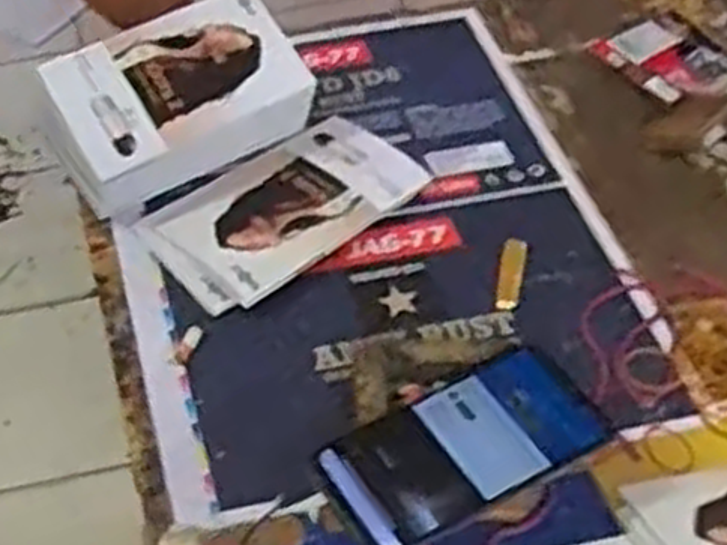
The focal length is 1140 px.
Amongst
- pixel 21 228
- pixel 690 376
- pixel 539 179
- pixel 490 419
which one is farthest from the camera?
pixel 21 228

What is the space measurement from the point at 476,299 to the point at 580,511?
159mm

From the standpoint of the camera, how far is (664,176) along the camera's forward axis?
0.87m

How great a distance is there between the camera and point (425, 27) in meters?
0.96

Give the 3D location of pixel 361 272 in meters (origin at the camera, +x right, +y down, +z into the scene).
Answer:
(-0.003, 0.000, 0.790)

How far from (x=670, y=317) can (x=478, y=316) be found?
12.3 cm

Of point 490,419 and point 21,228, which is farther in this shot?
point 21,228

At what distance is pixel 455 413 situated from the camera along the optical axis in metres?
0.66

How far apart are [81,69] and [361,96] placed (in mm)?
228

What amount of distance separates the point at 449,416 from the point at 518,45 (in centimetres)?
40.9

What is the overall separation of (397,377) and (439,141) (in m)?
0.25

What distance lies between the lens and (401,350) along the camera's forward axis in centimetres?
68.8

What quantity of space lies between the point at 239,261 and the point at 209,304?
0.117 feet

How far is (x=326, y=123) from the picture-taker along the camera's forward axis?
87.3cm

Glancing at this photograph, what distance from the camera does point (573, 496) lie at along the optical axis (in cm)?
69.2

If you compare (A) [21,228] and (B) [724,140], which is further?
(A) [21,228]

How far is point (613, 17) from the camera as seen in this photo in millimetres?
1000

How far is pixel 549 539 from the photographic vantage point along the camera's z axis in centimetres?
67.3

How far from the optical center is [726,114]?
87.0 cm

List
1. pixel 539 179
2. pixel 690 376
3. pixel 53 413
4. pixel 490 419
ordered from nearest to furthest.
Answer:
pixel 490 419 < pixel 690 376 < pixel 539 179 < pixel 53 413

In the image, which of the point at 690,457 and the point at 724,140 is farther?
the point at 724,140

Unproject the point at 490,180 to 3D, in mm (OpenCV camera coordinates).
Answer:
(91, -68, 855)

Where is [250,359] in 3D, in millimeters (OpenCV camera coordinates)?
(-74, 56, 738)
